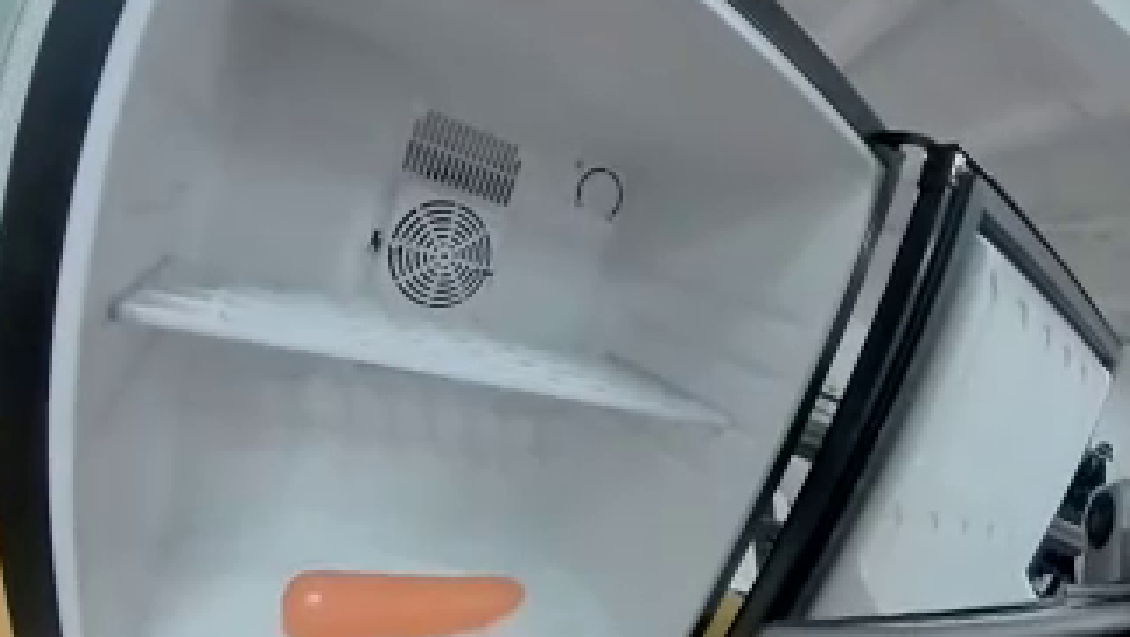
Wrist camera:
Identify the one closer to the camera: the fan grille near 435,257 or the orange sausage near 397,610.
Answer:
orange sausage
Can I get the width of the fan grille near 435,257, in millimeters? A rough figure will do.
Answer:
80
